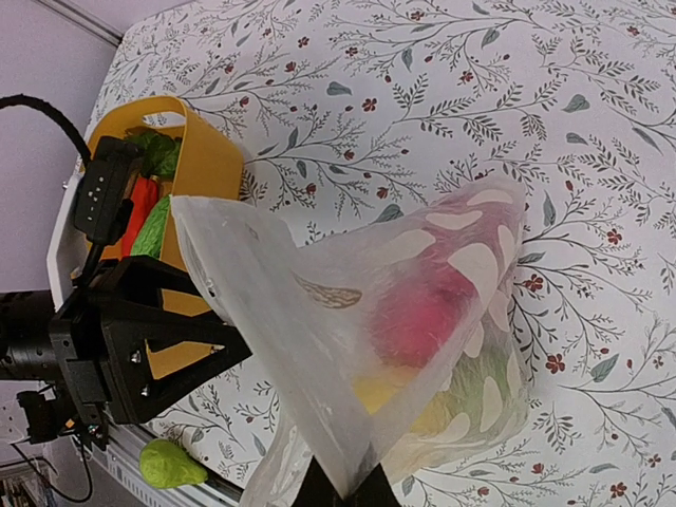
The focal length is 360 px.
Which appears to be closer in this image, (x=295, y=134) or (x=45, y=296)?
(x=45, y=296)

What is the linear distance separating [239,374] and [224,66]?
41.3 centimetres

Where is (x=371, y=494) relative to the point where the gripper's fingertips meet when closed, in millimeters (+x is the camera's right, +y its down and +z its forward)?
(5, -1, -30)

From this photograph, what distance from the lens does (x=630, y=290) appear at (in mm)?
250

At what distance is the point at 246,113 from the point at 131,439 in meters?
0.515

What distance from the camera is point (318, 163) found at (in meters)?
0.375

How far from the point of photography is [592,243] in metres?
0.268

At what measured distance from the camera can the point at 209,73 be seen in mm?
460

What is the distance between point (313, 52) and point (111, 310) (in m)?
0.379

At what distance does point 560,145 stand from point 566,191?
1.80 inches

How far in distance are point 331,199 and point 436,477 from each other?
11.79 inches

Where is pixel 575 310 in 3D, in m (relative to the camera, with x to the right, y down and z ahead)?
(0.207, 0.051, 0.269)

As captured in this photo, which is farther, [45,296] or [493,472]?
[493,472]

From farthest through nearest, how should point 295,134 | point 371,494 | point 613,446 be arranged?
point 295,134, point 613,446, point 371,494

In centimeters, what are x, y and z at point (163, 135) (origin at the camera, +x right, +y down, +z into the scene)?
(-23.0, -15.1, 41.5)

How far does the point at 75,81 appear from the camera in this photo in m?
0.582

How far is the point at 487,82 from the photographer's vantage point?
0.317 meters

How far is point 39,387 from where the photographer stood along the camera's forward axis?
18.70 inches

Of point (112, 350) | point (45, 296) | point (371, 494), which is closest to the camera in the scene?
point (371, 494)

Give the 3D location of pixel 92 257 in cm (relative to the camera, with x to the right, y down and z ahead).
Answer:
(-13.5, 0.3, 16.5)

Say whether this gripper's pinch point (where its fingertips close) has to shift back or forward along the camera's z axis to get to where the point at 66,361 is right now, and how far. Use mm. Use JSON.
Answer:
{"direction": "forward", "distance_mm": 38}

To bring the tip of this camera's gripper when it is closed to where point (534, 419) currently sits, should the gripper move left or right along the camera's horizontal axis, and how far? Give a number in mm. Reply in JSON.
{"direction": "right", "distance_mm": 175}

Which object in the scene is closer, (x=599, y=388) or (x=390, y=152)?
(x=599, y=388)

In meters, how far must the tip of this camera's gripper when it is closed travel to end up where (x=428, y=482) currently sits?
0.279

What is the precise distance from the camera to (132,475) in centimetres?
44.3

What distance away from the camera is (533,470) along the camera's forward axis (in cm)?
26.1

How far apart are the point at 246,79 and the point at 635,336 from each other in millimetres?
528
